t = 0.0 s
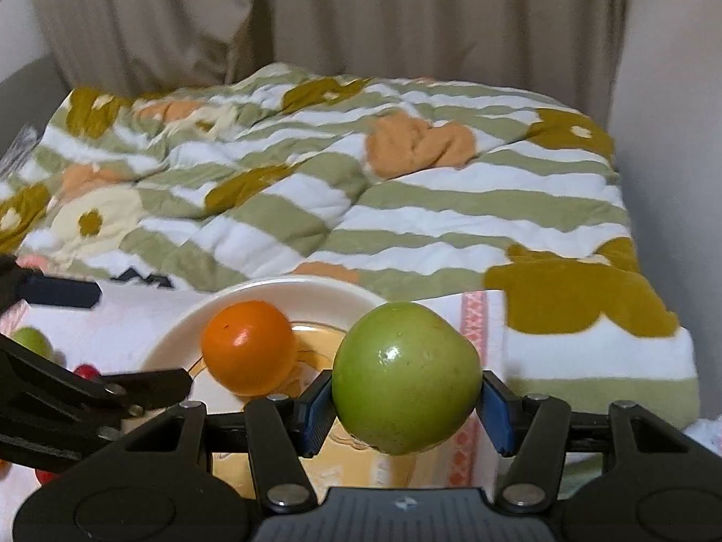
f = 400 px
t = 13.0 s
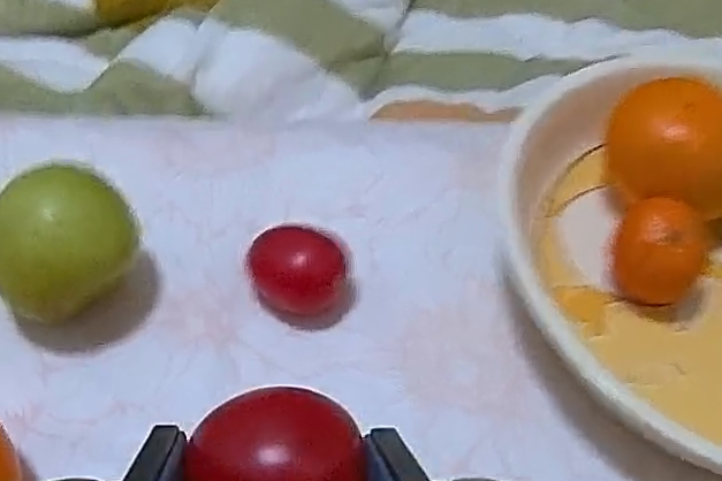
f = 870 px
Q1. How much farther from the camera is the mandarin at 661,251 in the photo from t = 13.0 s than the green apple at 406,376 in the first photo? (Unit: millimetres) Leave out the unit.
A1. 152

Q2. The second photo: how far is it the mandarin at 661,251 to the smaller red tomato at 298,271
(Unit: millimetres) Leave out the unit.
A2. 122

